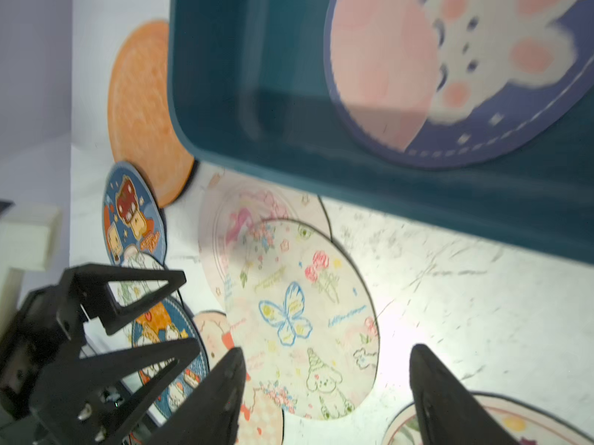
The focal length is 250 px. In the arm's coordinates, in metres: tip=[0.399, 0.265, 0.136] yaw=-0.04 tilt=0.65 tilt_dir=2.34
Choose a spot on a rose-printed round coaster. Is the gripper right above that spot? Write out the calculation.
Rose-printed round coaster: at (298, 303)
Going straight down, the gripper lands at: (397, 284)
Error right in the picture: about -0.094 m
Error up in the picture: about -0.031 m
Picture right, in the arm's axes = (cos(yaw), sin(yaw)) = (cos(-0.04), sin(-0.04)) = (0.999, -0.040)
Picture up, in the arm's axes = (-sin(yaw), cos(yaw)) = (0.040, 0.999)
Move = error right * picture right + error up * picture up = -0.094 * (0.999, -0.040) + (-0.031) * (0.040, 0.999) = (-0.095, -0.027) m
New position = tip + move = (0.399, 0.265) + (-0.095, -0.027) = (0.304, 0.238) m
Distance to move = sqrt((-0.095)^2 + (-0.027)^2) = 0.099 m
Lined up (within 0.02 m)? 0.099 >= 0.02, so no
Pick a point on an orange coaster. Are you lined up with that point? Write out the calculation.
Orange coaster: at (142, 135)
Going straight down, the gripper lands at: (397, 284)
Error right in the picture: about -0.338 m
Error up in the picture: about 0.147 m
Picture right, in the arm's axes = (cos(yaw), sin(yaw)) = (cos(-0.04), sin(-0.04)) = (0.999, -0.040)
Picture up, in the arm's axes = (-sin(yaw), cos(yaw)) = (0.040, 0.999)
Move = error right * picture right + error up * picture up = -0.338 * (0.999, -0.040) + 0.147 * (0.040, 0.999) = (-0.332, 0.160) m
New position = tip + move = (0.399, 0.265) + (-0.332, 0.160) = (0.067, 0.425) m
Distance to move = sqrt((-0.332)^2 + 0.160^2) = 0.369 m
Lined up (within 0.02 m)? 0.369 >= 0.02, so no
